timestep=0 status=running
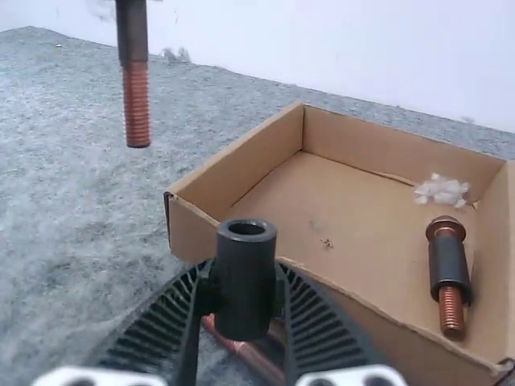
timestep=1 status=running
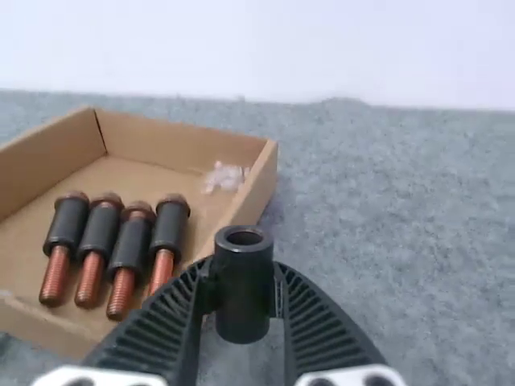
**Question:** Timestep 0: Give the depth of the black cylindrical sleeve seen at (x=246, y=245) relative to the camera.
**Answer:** 4.0in.

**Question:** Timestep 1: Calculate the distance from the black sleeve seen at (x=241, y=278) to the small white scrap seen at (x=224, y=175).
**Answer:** 6.1in.

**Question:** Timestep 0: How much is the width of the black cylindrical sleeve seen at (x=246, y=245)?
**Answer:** 0.7in.

